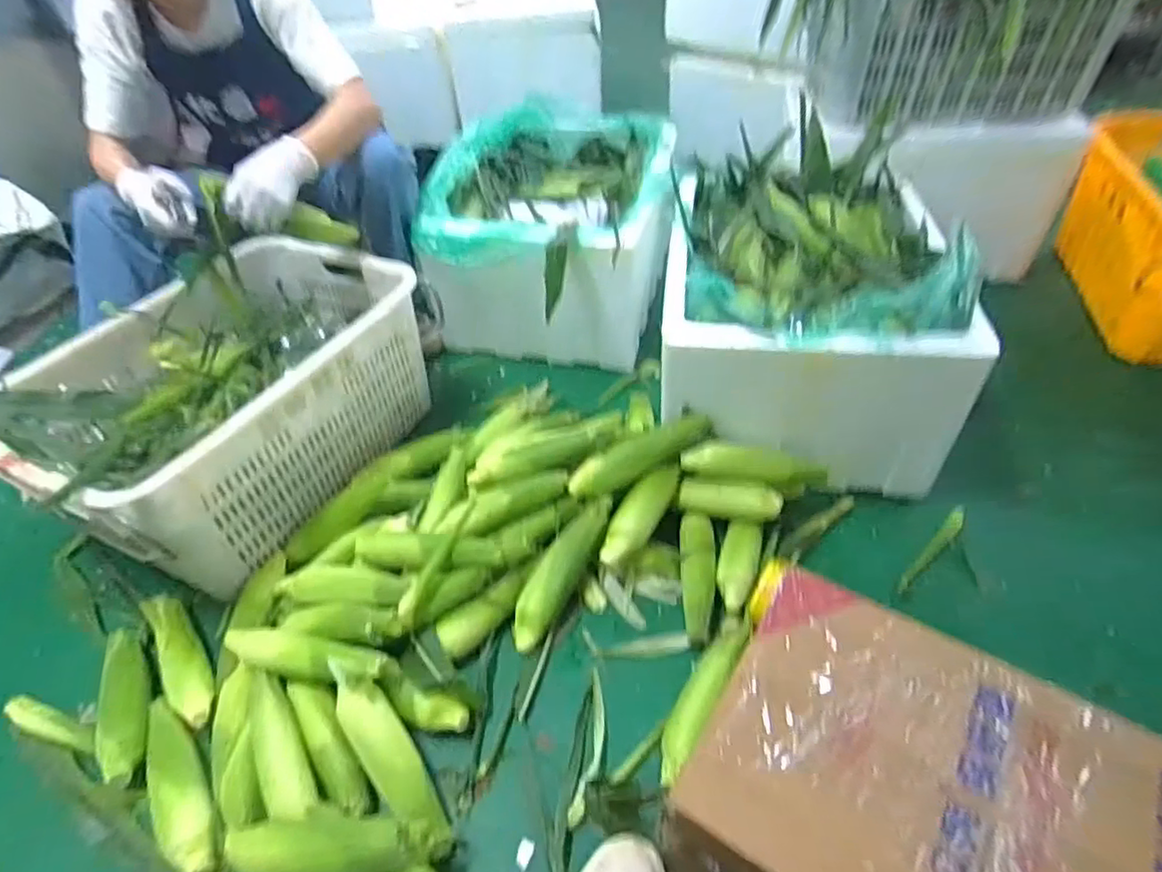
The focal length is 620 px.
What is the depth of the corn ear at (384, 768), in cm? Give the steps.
Edge pixels: (336, 660), (442, 853)
Real size: about 27.2 cm
Size in pixels = sqrt((442 - 336)^2 + (853 - 660)^2) = 220 px
Distance from the camera = focal length * real size / size in pixels = 620 * 27.2 / 220 = 76.7 cm
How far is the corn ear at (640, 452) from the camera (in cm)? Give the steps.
Edge pixels: (569, 494), (706, 418)
Real size: about 24.7 cm
Size in pixels = sqrt((706 - 569)^2 + (494 - 418)^2) = 157 px
Distance from the camera = focal length * real size / size in pixels = 620 * 24.7 / 157 = 97.5 cm
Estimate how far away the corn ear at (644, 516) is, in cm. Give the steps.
Edge pixels: (671, 464), (605, 568)
Real size: about 18.9 cm
Size in pixels = sqrt((671 - 605)^2 + (568 - 464)^2) = 123 px
Distance from the camera = focal length * real size / size in pixels = 620 * 18.9 / 123 = 95.3 cm
